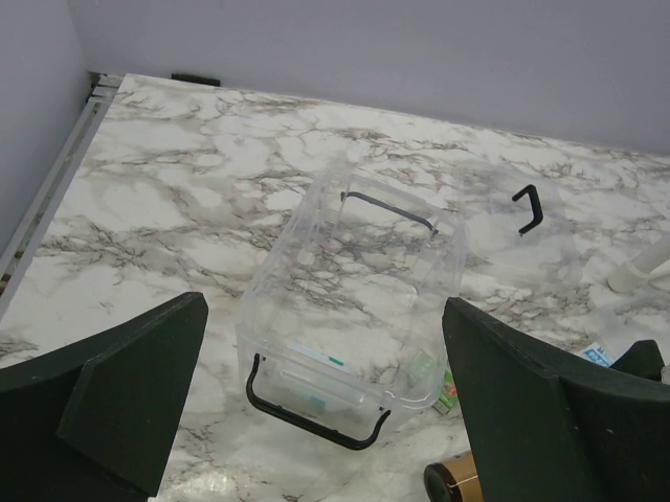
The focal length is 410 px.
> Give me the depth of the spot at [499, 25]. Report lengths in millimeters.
639
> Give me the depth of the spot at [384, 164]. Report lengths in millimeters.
645
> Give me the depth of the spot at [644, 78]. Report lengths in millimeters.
726
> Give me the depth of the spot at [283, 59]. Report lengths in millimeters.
669
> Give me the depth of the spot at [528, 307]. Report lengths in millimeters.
527
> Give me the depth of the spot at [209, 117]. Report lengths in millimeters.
631
